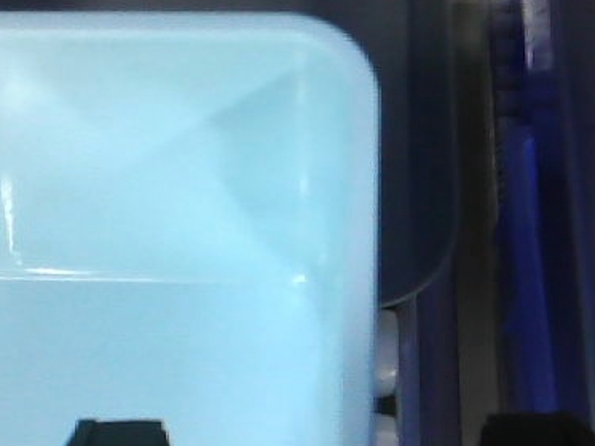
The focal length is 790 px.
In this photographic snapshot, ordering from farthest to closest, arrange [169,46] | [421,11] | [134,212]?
[421,11]
[134,212]
[169,46]

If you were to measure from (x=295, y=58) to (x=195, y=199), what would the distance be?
0.07 meters

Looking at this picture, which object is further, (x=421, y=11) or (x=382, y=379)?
(x=421, y=11)

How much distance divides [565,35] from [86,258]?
0.19 meters

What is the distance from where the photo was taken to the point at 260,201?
23.0 centimetres

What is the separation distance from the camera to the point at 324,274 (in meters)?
0.26

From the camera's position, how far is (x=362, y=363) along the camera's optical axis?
0.445ft

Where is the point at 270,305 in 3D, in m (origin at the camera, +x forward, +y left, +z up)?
(0.249, 0.009, -0.026)

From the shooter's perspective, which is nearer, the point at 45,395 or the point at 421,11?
the point at 45,395

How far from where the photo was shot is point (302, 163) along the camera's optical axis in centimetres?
20.8

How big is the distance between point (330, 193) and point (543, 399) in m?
0.10

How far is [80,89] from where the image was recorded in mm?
193

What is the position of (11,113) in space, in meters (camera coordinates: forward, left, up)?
(0.202, 0.071, 0.027)

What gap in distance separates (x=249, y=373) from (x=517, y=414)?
144 mm

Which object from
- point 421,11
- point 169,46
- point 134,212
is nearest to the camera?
point 169,46

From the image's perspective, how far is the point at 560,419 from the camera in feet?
0.34

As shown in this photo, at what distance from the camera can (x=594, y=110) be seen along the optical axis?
0.897 feet

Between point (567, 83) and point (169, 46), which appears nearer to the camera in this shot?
point (169, 46)

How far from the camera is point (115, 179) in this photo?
0.22 meters

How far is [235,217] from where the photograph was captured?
9.30 inches

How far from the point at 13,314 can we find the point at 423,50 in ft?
0.54

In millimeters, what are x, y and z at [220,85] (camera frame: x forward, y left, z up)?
(190, 18, 33)

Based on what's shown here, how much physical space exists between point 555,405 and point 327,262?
0.09 meters
